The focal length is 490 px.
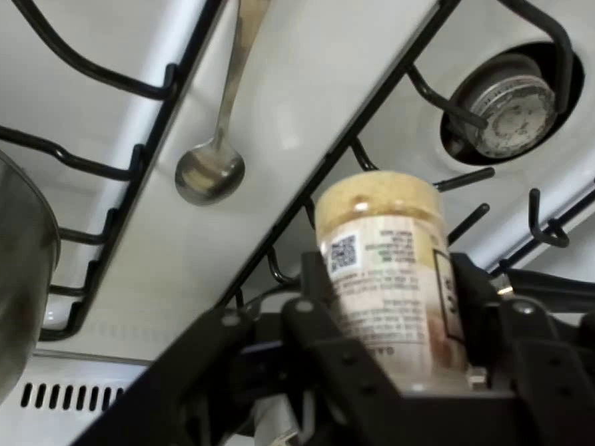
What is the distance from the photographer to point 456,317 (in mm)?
142

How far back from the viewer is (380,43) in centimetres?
26.5

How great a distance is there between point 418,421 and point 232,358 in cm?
4.6

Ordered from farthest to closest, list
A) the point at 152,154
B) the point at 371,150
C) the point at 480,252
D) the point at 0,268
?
the point at 480,252 > the point at 371,150 > the point at 152,154 > the point at 0,268

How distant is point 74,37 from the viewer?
0.249m

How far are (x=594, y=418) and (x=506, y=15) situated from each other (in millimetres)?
263

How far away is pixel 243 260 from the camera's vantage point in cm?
38.2

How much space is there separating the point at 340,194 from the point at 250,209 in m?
0.183

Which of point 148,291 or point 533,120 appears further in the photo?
point 148,291

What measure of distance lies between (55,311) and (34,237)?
13.7 centimetres

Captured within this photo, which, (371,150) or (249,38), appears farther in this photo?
(371,150)

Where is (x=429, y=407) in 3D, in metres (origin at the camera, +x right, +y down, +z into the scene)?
(0.025, 0.035, 0.092)

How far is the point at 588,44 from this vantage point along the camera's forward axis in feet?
0.993

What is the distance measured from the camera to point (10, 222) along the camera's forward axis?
24.5 centimetres

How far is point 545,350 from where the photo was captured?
0.100 metres

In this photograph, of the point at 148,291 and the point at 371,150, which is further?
the point at 148,291

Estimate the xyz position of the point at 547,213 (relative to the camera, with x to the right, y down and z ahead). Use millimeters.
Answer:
(207, -8, 409)

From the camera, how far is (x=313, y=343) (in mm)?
102

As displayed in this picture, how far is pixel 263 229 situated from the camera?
0.360 metres

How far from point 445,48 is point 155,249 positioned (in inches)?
9.32

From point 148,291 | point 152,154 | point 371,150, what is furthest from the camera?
point 148,291

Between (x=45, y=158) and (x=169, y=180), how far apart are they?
7.2 cm

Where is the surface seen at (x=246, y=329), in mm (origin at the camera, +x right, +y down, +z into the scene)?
(-12, 25, 115)
